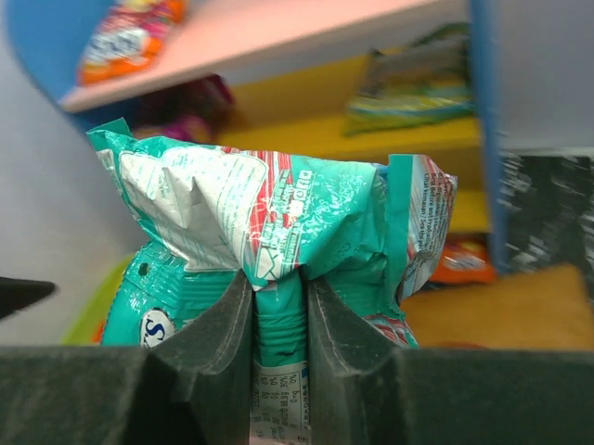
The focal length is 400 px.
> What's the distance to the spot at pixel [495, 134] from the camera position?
37.7 centimeters
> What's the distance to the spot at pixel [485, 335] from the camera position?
46.5 centimeters
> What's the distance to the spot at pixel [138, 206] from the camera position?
13.7 centimeters
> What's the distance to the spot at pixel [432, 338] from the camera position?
48.5 centimeters
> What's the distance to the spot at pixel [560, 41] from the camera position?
56.2 centimeters
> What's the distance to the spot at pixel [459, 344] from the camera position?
46.2 centimeters
